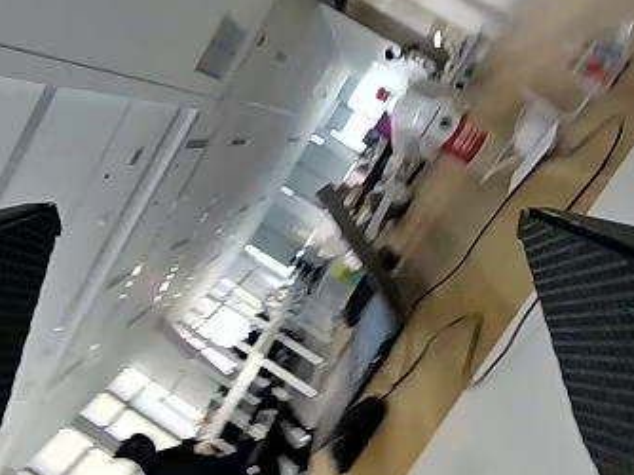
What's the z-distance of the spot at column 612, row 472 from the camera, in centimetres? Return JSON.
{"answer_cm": 7.9}

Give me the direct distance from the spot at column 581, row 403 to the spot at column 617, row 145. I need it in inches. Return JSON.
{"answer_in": 20.2}

